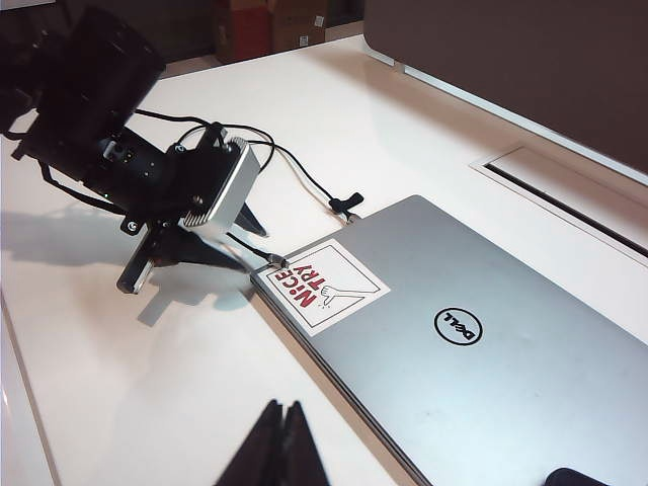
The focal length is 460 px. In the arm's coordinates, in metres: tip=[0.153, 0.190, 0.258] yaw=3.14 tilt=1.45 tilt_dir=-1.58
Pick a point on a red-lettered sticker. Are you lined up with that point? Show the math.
Red-lettered sticker: at (321, 286)
Spot straight below the gripper: below the picture
Error right in the picture ≈ 0.011 m
Error up in the picture ≈ 0.255 m
Picture right, in the arm's axes = (cos(yaw), sin(yaw)) = (cos(3.14), sin(3.14)) = (-1.000, 0.002)
Picture up, in the arm's axes = (-sin(yaw), cos(yaw)) = (-0.002, -1.000)
Move = error right · picture right + error up · picture up = 0.011 · (-1.000, 0.002) + 0.255 · (-0.002, -1.000) = (-0.012, -0.255) m
Goal = tip + move = (0.153, 0.190) + (-0.012, -0.255) = (0.141, -0.065) m
Distance to move = √((-0.012)² + (-0.255)²) = 0.255 m
Lined up (within 0.02 m)? 0.255 ≥ 0.02, so no
